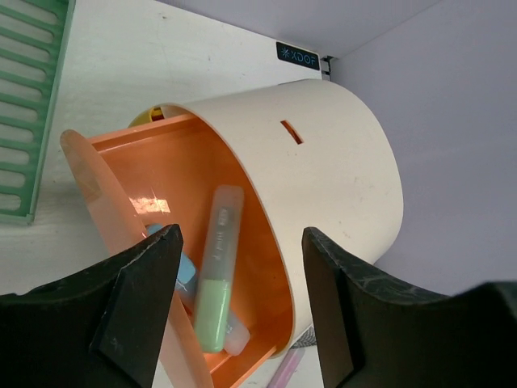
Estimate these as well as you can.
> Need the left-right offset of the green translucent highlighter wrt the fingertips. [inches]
left 0.8 inches
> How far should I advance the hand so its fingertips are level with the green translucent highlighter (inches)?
0.5 inches
